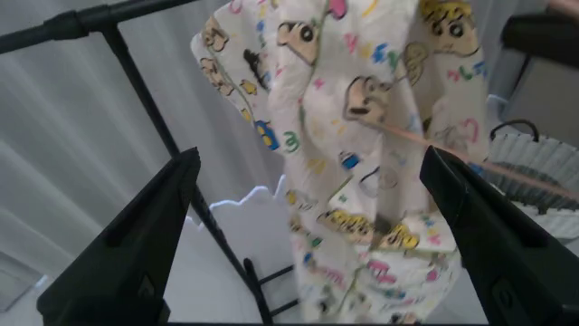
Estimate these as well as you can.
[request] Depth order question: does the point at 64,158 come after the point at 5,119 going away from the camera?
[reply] yes
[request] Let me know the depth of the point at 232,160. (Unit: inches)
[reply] 56.7 inches
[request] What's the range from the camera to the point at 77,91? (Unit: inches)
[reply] 38.8 inches
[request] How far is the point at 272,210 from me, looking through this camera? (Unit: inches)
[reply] 60.6 inches
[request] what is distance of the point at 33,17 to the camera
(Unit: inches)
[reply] 32.4 inches
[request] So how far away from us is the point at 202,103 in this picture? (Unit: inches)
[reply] 46.7 inches
